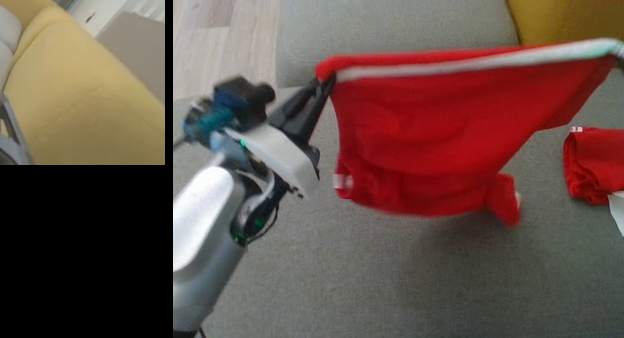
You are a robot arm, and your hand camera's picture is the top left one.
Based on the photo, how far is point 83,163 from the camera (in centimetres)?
54.8

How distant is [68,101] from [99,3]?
6.584ft

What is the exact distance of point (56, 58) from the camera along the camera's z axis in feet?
2.584

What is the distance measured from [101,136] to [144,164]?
0.093 metres

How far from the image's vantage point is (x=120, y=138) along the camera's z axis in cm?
54.9

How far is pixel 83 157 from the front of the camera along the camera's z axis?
545mm

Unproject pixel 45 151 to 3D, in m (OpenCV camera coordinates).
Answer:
(-0.068, 0.131, 0.542)

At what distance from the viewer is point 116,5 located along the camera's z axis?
1968 mm

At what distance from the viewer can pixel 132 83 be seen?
0.646 m

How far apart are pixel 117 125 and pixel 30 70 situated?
0.469 metres

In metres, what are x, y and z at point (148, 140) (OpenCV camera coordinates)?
(0.110, 0.103, 0.566)

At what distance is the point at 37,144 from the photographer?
1.780 feet

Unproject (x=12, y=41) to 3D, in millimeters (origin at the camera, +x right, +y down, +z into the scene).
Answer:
(-441, -268, 1818)

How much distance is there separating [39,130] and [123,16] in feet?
4.361

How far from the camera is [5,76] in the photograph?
1222mm

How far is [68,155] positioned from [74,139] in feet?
0.110

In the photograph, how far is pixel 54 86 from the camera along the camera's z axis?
0.612m
